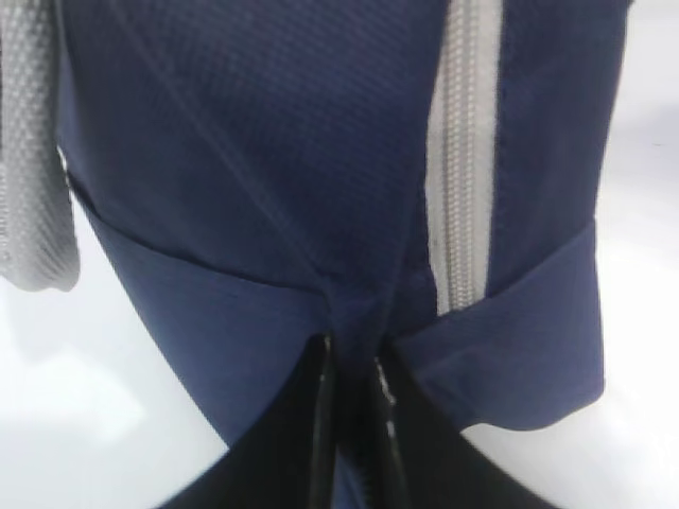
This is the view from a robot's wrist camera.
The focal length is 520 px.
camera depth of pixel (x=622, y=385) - 9.3 inches
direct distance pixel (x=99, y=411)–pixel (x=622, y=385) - 9.7 inches
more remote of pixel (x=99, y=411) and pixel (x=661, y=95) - pixel (x=661, y=95)
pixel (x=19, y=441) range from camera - 10.0 inches
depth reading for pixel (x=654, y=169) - 13.0 inches
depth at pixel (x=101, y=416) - 10.2 inches
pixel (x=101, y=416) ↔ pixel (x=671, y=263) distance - 11.9 inches
